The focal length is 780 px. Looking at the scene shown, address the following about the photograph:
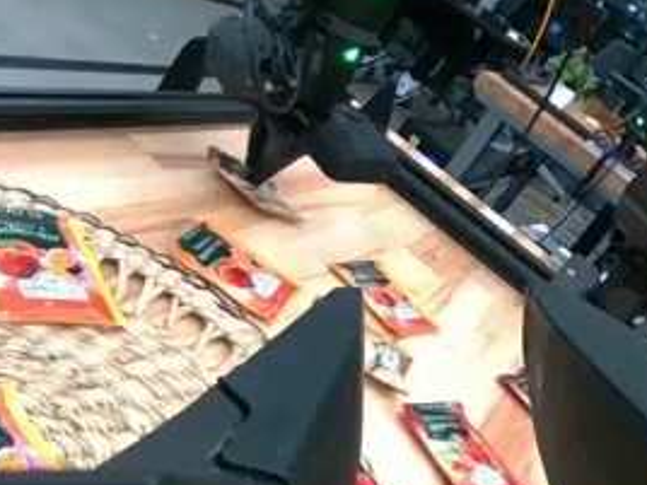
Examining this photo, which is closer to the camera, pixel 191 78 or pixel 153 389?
pixel 153 389

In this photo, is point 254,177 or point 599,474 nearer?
point 599,474

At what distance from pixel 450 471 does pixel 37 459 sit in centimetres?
23.1

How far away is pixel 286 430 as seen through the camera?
67 mm

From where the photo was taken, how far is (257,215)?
0.572m

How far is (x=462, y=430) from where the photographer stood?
479 millimetres

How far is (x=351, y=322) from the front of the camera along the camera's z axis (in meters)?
0.093

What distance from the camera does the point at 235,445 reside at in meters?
0.065

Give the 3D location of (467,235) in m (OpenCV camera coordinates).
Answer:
(0.144, -0.008, 0.778)

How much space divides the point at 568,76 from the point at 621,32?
4.322ft

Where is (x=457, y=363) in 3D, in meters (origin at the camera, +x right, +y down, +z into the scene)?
(0.096, 0.085, 0.556)

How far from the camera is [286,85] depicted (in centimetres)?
52.6

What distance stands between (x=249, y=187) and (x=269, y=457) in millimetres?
546

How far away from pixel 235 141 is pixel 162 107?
7.5 cm

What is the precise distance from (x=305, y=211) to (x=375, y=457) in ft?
0.842

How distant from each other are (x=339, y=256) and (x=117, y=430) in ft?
0.951

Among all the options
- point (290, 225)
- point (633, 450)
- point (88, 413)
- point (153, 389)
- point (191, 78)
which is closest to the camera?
point (633, 450)

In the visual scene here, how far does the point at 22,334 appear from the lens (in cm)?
33.8

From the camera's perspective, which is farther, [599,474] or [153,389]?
[153,389]

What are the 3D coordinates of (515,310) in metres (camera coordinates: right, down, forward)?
(0.175, 0.061, 0.709)

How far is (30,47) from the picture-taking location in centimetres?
262.3

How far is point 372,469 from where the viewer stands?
1.327 ft

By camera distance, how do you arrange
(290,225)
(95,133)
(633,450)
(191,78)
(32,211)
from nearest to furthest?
(633,450) < (32,211) < (95,133) < (290,225) < (191,78)
